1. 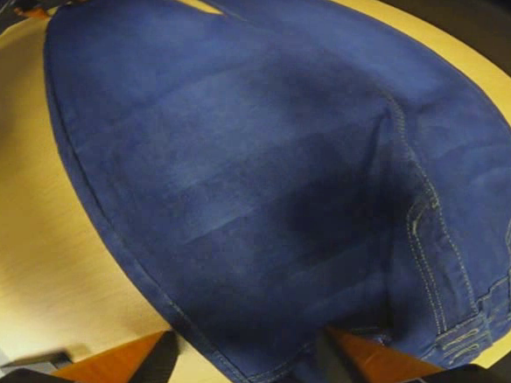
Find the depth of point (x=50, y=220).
The estimated depth of point (x=50, y=220) from the camera is 0.144 meters.

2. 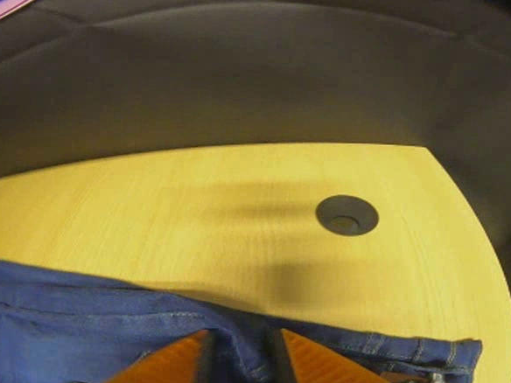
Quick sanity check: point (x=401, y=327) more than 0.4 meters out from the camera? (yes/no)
no

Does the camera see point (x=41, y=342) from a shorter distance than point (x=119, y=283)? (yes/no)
yes

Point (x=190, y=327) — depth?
The range from the camera to point (x=190, y=327) is 0.139 meters.

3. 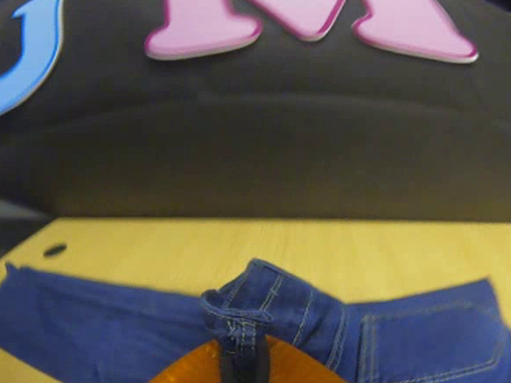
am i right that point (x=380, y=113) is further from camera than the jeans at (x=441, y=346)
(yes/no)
yes

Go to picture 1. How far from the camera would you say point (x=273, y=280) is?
Point (x=273, y=280) has a depth from the camera of 0.133 meters.

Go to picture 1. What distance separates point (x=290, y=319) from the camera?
The depth at point (x=290, y=319) is 0.130 meters.

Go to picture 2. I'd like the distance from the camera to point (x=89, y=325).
Point (x=89, y=325) has a depth from the camera of 0.143 meters.

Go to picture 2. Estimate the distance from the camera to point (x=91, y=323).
Relative to the camera, point (x=91, y=323) sits at a depth of 0.144 meters.

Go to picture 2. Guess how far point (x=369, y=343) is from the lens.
Judging by eye, point (x=369, y=343) is 0.133 meters from the camera.

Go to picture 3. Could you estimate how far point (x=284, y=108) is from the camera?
Looking through the camera, point (x=284, y=108) is about 0.329 meters away.

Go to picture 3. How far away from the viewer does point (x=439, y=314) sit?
Point (x=439, y=314) appears at a camera distance of 0.191 meters.

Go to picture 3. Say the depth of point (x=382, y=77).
Point (x=382, y=77) has a depth from the camera of 0.283 meters.

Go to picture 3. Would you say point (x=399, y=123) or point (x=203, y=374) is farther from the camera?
Comparing how far point (x=399, y=123) and point (x=203, y=374) are from the camera, the farther is point (x=399, y=123).

